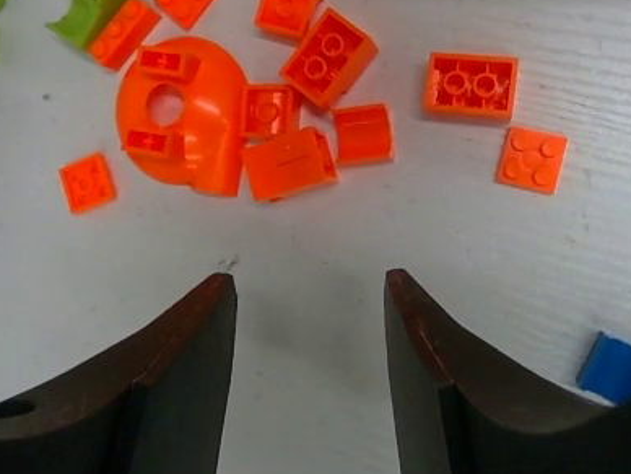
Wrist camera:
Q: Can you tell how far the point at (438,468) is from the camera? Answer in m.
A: Roughly 0.072 meters.
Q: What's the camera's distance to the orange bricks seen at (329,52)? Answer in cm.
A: Roughly 17.7 centimeters.
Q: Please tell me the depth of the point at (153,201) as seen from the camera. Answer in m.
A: Roughly 0.208 meters.
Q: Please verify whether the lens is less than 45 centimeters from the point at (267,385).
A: Yes.
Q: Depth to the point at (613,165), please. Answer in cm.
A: Roughly 17.1 centimeters.
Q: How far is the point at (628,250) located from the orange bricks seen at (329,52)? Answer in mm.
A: Roughly 98 millimeters.
